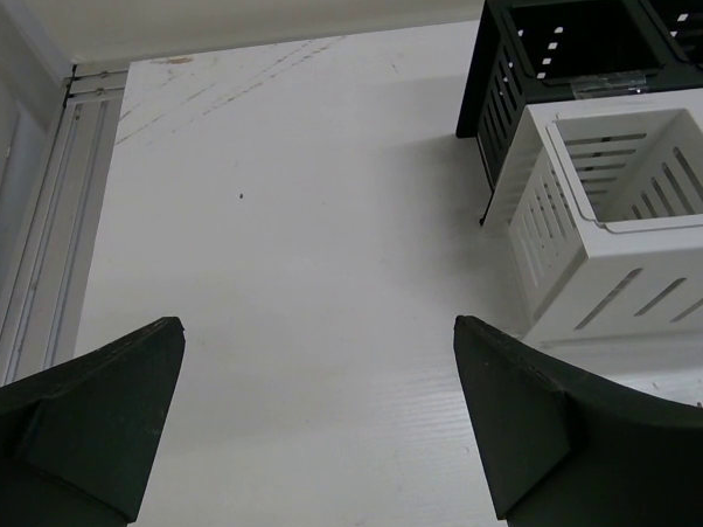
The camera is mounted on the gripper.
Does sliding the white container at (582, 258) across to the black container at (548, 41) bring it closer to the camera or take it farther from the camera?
Farther
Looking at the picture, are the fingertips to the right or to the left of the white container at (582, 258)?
Left
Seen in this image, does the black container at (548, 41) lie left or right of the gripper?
Right
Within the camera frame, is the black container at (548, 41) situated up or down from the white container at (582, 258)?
Up
